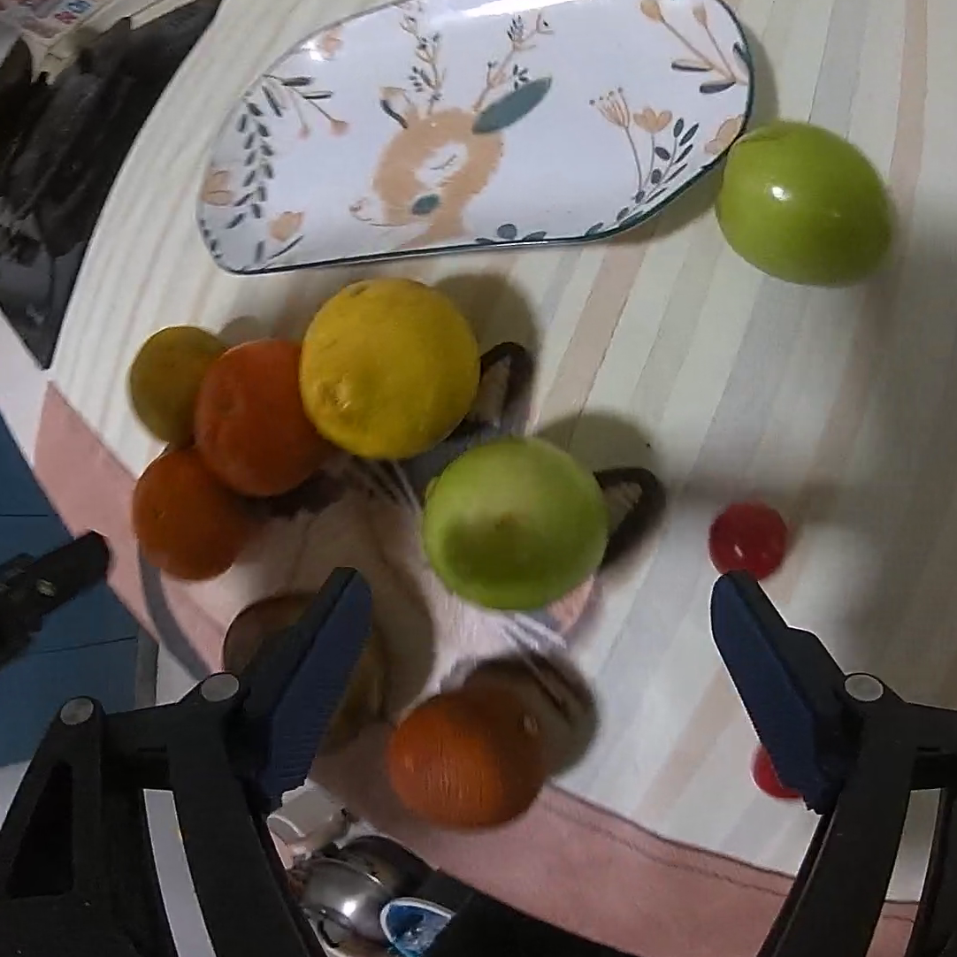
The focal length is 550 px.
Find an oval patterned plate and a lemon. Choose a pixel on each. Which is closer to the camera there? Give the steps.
Oval patterned plate: at (550, 104), depth: about 20.0 cm
Lemon: at (388, 352), depth: about 15.7 cm
Comparison: 15.7 < 20.0
Closer to the camera: lemon
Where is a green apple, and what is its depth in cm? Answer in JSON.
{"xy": [800, 208], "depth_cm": 13.3}
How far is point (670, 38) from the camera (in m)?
0.181
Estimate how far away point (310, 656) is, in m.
0.081
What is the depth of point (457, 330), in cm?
17.1
